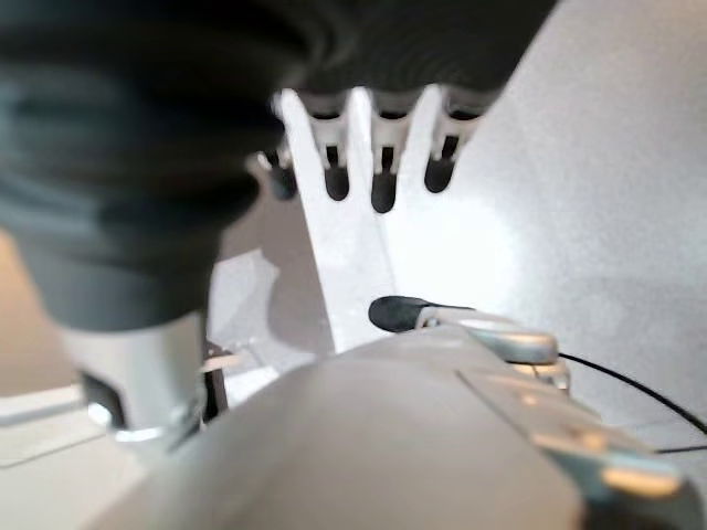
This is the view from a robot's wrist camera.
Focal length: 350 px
Question: How far apart are the spot at (545,464) and the spot at (116,273) in real space, point to point, in mm?
Answer: 142 mm.

Question: what's the real distance the spot at (308,377) to the spot at (382,200)
(in mm)
Answer: 99 mm.

Question: Give me the depth of the spot at (116,273). (in mm)
Answer: 62 mm.

Question: Which is the far one, the spot at (441,246) or the spot at (545,464)?
Answer: The spot at (441,246).

Question: So how far away from us is the spot at (528,38) in this picture, in mm?
Answer: 73 mm.

Question: Need depth of the spot at (81,356) from the camera. (in mm)
Answer: 73 mm.

